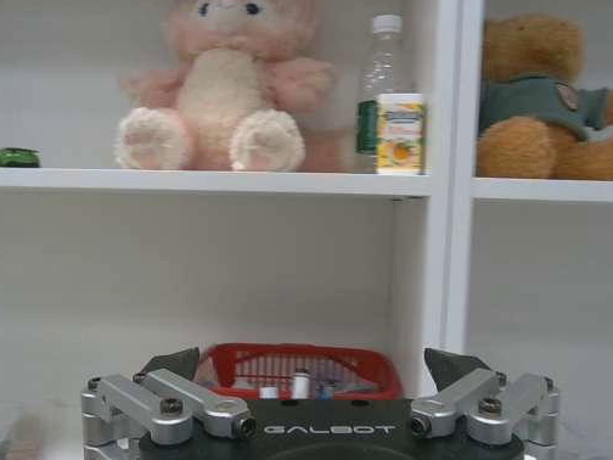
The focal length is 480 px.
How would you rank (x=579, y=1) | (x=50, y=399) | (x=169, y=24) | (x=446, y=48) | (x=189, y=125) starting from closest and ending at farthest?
(x=446, y=48) < (x=189, y=125) < (x=169, y=24) < (x=579, y=1) < (x=50, y=399)

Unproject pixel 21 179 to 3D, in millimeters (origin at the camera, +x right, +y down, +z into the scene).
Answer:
(-274, -49, 447)

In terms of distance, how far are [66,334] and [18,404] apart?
135 mm

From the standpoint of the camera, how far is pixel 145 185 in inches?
17.44

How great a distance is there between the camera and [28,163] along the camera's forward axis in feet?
1.597

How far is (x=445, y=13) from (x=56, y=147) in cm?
56.0

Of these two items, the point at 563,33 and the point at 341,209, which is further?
the point at 341,209

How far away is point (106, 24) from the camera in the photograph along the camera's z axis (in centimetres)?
67.6

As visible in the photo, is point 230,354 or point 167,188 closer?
point 167,188

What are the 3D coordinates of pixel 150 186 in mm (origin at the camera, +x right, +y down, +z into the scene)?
(-147, -40, 443)

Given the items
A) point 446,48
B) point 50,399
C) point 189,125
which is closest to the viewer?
point 446,48

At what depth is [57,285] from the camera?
0.700 meters

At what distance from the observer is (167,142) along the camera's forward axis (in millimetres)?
463

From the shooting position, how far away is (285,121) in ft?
1.496

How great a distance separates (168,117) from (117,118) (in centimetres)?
25.6

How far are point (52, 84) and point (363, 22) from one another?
0.452m

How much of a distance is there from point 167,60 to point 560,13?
1.756 ft

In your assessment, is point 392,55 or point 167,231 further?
point 167,231

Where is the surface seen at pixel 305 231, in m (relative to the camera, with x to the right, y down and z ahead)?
(-0.001, 0.003, 0.680)

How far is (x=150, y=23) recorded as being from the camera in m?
0.673

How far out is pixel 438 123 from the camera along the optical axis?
0.430 m

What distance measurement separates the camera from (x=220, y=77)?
539mm

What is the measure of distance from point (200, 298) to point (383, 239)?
0.279 m
